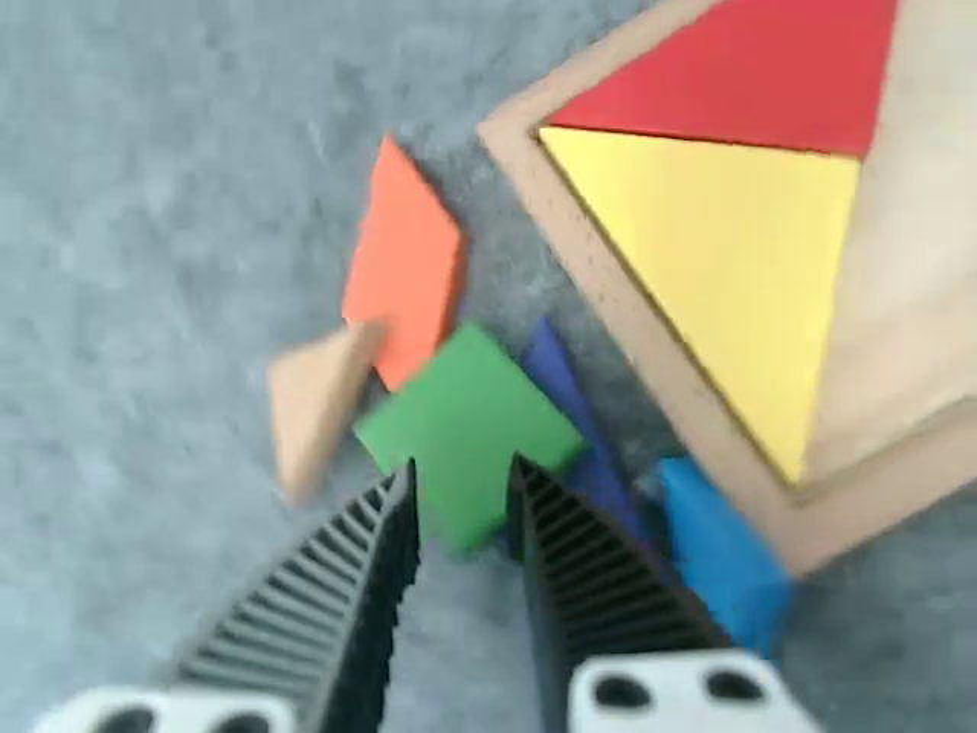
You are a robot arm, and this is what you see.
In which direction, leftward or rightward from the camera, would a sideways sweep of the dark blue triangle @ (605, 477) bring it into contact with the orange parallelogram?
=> Leftward
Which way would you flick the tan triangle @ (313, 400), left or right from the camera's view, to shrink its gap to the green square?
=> Right
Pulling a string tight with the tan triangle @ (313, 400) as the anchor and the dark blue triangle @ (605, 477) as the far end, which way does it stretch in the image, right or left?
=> Right
